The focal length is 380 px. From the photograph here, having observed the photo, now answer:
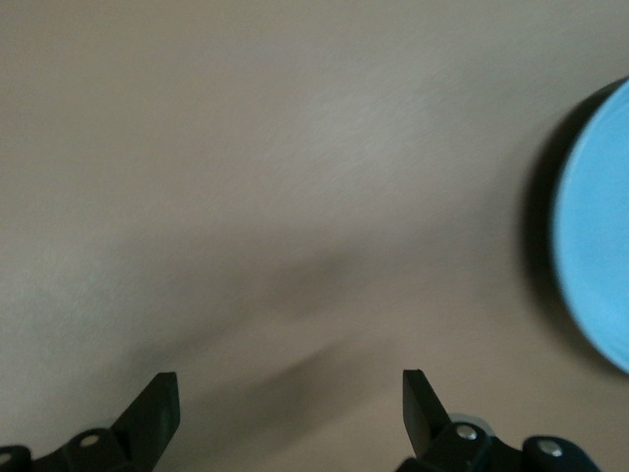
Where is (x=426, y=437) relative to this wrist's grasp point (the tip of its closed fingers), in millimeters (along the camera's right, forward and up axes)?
(45, -46, -2)

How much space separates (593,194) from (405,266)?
0.394 ft

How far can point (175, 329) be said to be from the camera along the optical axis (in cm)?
22.0

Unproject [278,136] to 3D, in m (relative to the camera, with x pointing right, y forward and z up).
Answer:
(-0.022, 0.216, 0.058)

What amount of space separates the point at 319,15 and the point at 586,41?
0.159 m

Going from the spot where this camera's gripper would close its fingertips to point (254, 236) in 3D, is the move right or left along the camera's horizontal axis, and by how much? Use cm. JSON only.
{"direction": "left", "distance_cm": 2.5}

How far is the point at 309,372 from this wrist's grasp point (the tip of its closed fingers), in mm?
68

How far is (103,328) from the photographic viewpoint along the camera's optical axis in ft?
0.713

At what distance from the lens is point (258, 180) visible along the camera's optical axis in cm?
21.7

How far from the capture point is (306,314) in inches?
8.86

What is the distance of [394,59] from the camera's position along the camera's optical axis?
217mm

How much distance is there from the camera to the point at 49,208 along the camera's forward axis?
210mm

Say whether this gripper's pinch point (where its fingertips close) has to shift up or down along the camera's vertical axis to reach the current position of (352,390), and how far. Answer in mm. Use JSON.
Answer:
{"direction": "down", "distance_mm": 33}

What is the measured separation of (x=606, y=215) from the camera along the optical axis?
0.743 ft

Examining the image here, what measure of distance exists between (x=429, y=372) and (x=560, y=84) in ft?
0.624

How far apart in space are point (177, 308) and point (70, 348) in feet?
0.215

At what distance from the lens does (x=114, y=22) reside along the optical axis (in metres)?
0.205

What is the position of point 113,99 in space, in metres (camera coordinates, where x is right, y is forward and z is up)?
(-0.112, 0.208, 0.076)

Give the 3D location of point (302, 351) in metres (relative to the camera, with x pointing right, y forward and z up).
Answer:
(-0.009, 0.227, -0.068)

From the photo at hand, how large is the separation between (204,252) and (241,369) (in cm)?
7.3

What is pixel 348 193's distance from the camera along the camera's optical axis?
8.71 inches

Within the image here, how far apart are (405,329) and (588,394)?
12.9 centimetres
